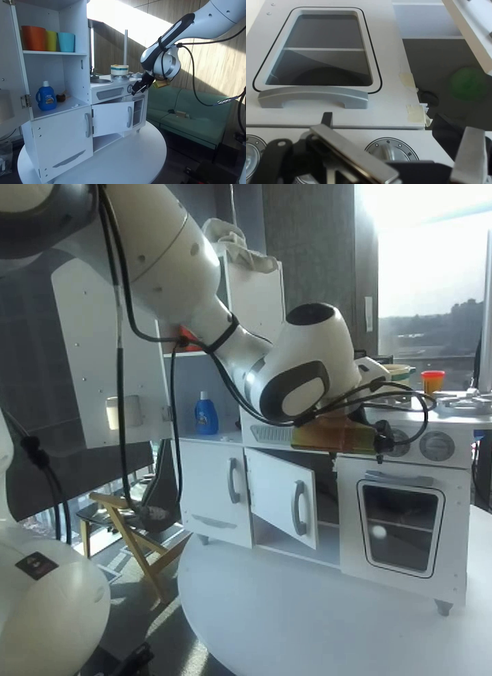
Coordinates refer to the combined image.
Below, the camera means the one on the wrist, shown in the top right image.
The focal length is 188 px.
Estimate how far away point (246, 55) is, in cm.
27.8
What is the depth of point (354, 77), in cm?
33.5
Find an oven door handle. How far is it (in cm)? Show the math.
Location: (313, 96)
Edge pixels: (258, 96), (368, 97)
Size in pixels = sqrt((368 - 258)^2 + (97 - 96)^2) = 110 px
Actual size: about 12.3 cm
Distance = focal length * actual size / size in pixels = 188 * 12.3 / 110 = 21.0 cm
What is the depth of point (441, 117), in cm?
14.9
